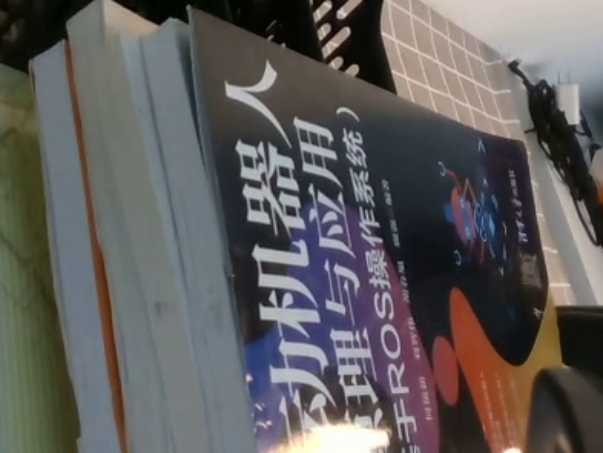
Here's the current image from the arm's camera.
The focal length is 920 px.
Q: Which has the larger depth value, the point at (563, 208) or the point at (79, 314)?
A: point at (563, 208)
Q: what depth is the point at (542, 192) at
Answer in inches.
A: 44.0
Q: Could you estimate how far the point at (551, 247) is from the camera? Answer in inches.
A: 41.9
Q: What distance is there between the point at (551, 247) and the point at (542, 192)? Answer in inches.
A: 3.3
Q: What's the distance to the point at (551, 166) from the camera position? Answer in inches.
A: 46.3
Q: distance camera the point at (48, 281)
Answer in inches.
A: 11.9
